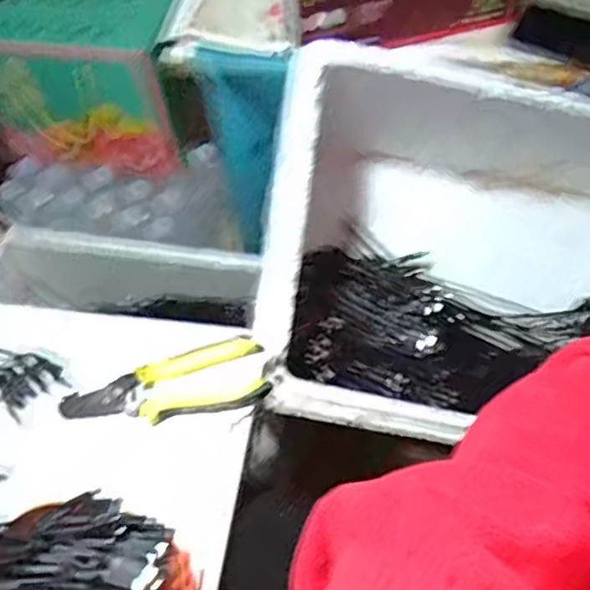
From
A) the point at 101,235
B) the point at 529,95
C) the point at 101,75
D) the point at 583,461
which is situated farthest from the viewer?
the point at 101,235

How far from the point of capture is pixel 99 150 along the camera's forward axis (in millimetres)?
989

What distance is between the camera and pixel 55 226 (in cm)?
103.2

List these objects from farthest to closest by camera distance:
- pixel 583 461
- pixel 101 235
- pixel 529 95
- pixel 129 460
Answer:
1. pixel 101 235
2. pixel 529 95
3. pixel 129 460
4. pixel 583 461

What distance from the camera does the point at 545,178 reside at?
2.469 feet

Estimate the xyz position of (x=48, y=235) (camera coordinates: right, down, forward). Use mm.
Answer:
(-388, -94, 971)

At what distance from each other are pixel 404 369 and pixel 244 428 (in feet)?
0.67

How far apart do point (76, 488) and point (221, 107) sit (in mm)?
463

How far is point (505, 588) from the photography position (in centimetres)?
22.4

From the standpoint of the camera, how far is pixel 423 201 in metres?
0.82

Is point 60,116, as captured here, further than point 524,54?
Yes

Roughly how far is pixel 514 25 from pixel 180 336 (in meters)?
0.47

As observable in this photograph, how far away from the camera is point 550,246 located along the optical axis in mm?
824

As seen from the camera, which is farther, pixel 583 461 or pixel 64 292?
pixel 64 292

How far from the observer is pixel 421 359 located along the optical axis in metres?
0.61

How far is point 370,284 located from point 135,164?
511 millimetres

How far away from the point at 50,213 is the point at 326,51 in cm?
64.2

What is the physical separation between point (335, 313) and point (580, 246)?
0.38 metres

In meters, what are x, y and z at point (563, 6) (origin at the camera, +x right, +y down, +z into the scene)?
(0.287, -0.309, 0.653)

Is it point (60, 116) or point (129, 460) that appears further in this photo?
point (60, 116)

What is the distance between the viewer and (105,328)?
52.6 cm

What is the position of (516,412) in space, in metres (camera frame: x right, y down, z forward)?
(0.115, 0.061, 0.327)

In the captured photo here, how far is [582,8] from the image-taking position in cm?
65.2
